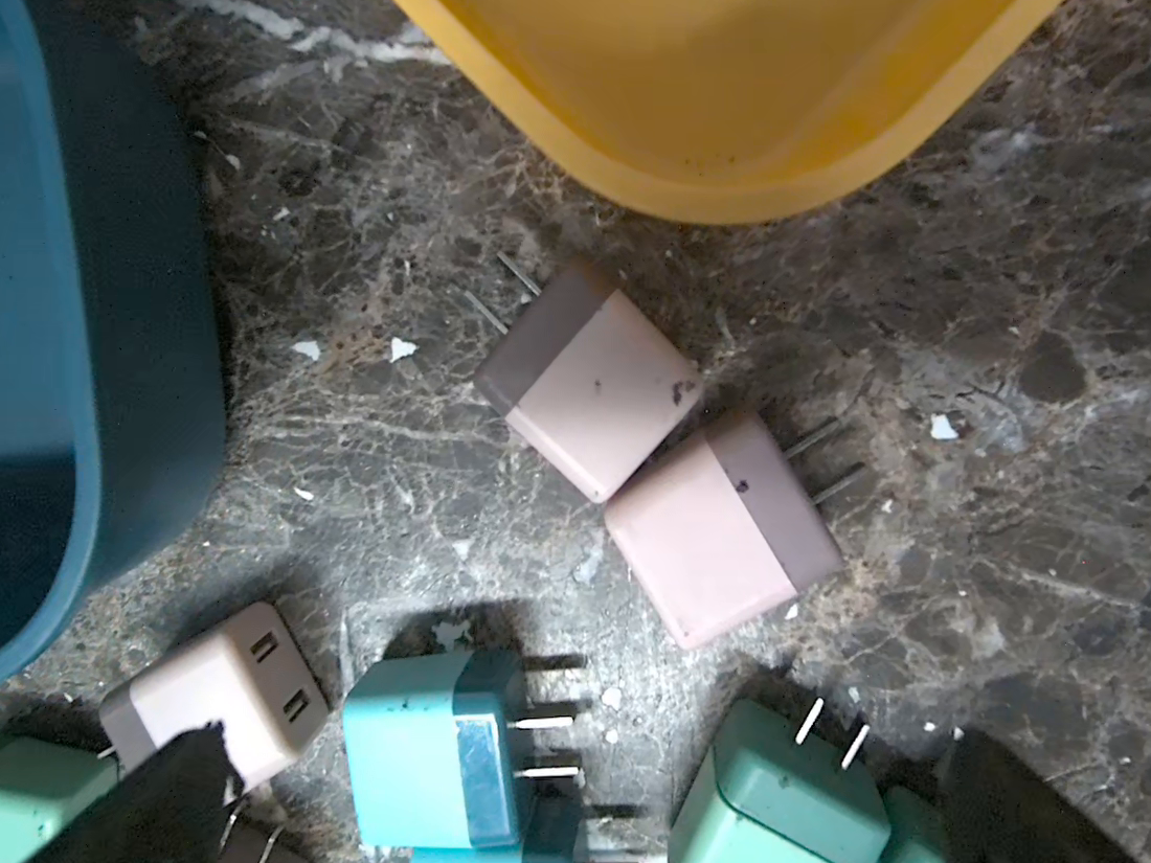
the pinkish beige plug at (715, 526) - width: 4.5 cm
